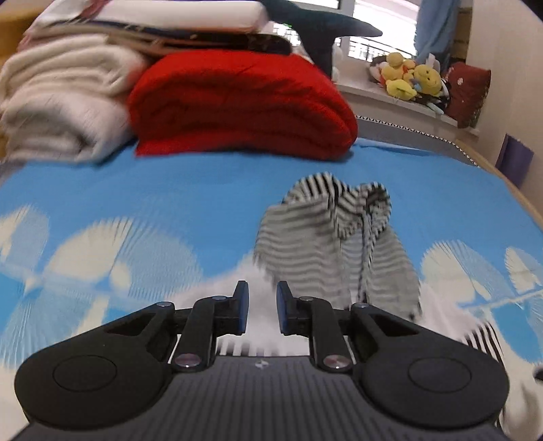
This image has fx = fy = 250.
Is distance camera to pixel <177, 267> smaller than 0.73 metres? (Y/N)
Y
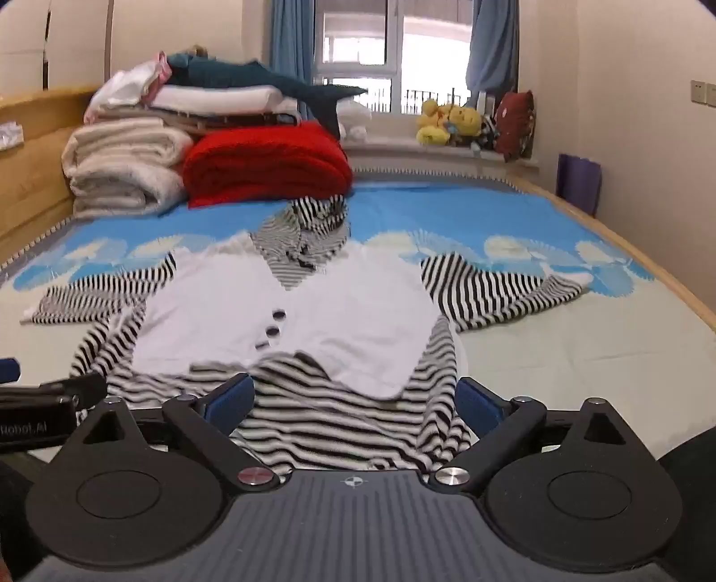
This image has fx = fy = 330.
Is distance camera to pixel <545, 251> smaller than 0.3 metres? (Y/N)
N
